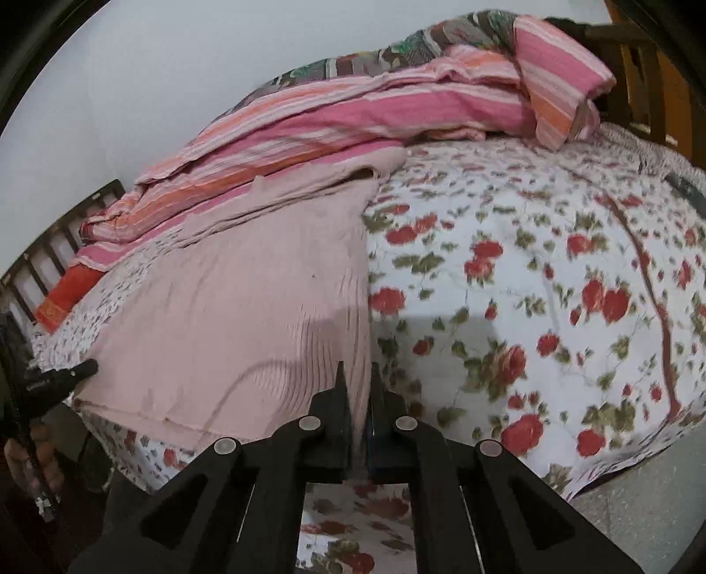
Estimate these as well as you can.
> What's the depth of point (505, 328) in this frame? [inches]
I'd estimate 5.1 in.
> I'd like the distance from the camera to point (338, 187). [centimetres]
Around 30.1 cm.
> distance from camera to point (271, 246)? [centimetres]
The depth is 22.4 cm.
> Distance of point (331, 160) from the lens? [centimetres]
Close to 49.5 cm.
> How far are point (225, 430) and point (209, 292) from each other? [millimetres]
About 126 mm, straight-line.
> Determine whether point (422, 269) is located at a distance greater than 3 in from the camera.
yes
